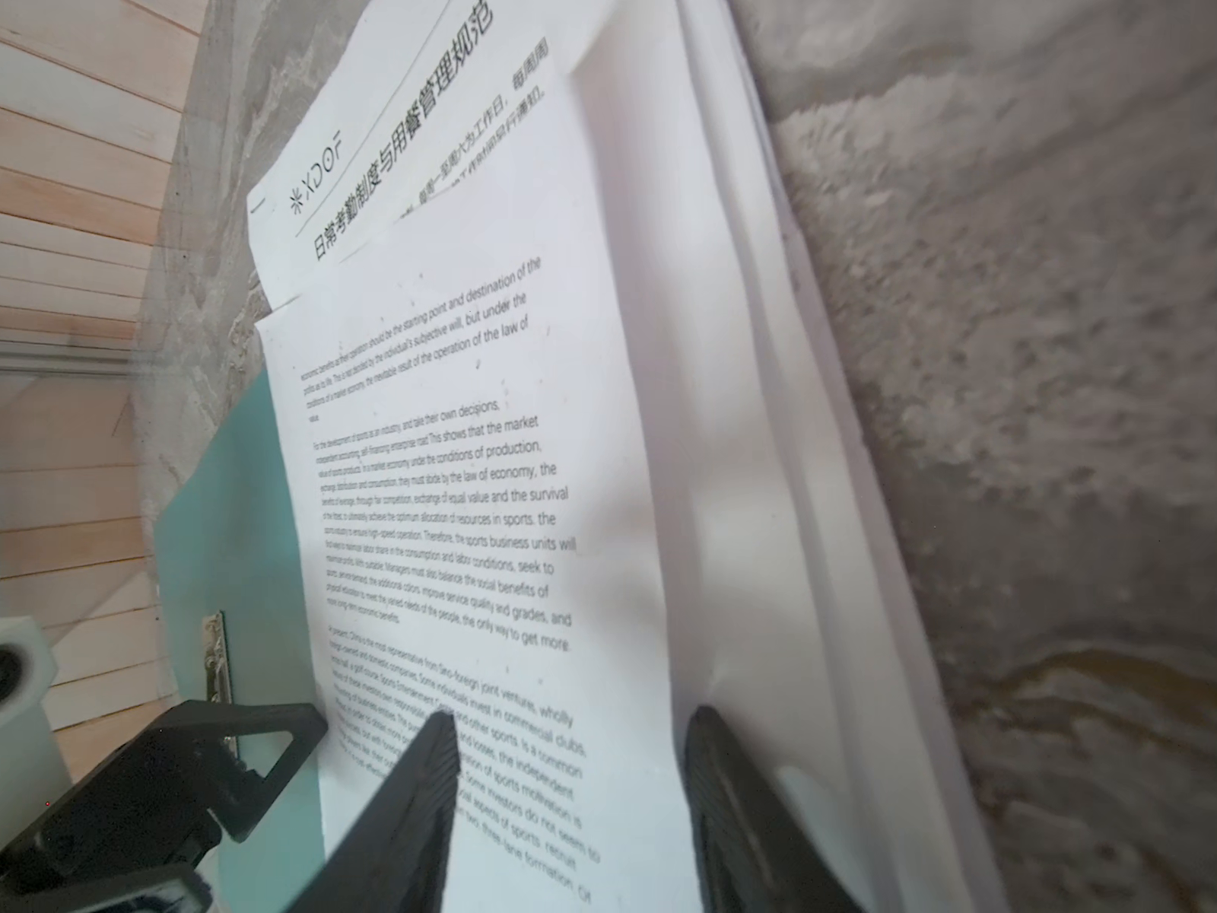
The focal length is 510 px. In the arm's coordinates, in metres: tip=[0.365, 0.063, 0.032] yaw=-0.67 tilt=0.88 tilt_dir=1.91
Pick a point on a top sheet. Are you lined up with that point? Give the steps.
Top sheet: at (468, 396)
Going straight down, the gripper lands at: (627, 702)
Offset right in the picture ~ -0.053 m
Offset up in the picture ~ 0.062 m
Picture right, in the arm's axes = (cos(yaw), sin(yaw)) = (cos(-0.67), sin(-0.67)) = (0.784, -0.621)
Picture up, in the arm's axes = (-sin(yaw), cos(yaw)) = (0.621, 0.784)
Move = offset right * picture right + offset up * picture up = -0.053 * (0.784, -0.621) + 0.062 * (0.621, 0.784) = (-0.003, 0.082) m
Target = tip + move = (0.365, 0.063) + (-0.003, 0.082) = (0.362, 0.145) m
Distance to move = sqrt((-0.003)**2 + 0.082**2) = 0.082 m
Lined up (within 0.02 m)? 0.082 >= 0.02, so no
